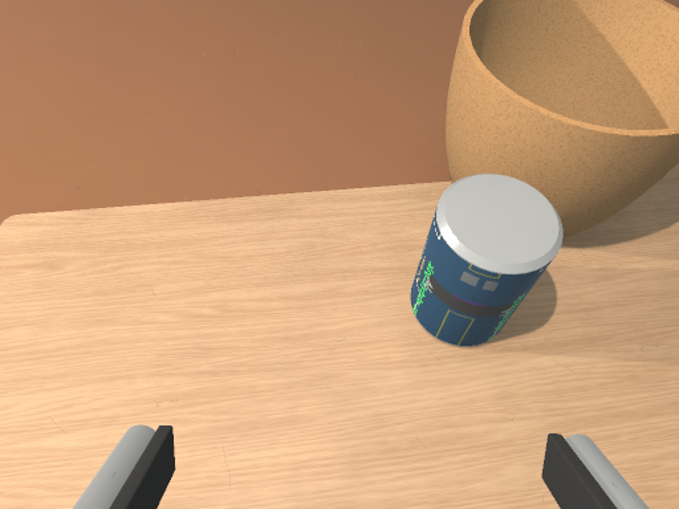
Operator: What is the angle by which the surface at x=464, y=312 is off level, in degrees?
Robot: 90°.
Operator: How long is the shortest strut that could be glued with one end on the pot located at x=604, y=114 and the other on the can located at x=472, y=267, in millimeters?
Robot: 22mm.
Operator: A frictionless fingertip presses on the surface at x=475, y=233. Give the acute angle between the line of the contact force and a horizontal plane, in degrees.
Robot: 90°.
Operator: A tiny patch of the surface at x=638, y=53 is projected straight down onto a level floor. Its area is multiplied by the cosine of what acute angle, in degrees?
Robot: 86°.
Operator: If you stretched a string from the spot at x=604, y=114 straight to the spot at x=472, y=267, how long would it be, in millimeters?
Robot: 262mm.
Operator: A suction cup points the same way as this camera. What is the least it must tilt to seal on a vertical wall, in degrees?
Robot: 57°.
